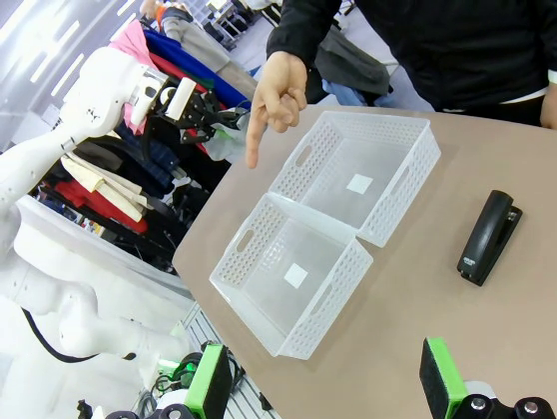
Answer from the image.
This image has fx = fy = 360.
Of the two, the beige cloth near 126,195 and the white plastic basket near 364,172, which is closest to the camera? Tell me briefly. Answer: The white plastic basket is nearer the lens.
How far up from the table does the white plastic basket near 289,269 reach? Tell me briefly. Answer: It stands 7.3 cm high.
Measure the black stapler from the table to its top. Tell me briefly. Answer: Its top is 5.2 cm up.
